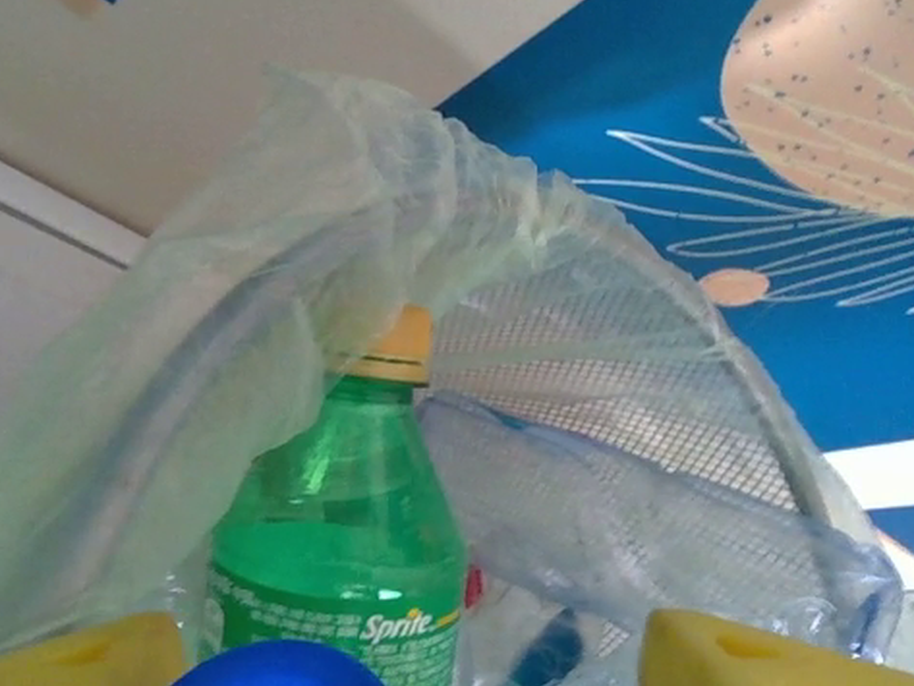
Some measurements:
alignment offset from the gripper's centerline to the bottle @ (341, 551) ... left: 1.5 cm, down: 3.5 cm
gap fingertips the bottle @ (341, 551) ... 7.2 cm
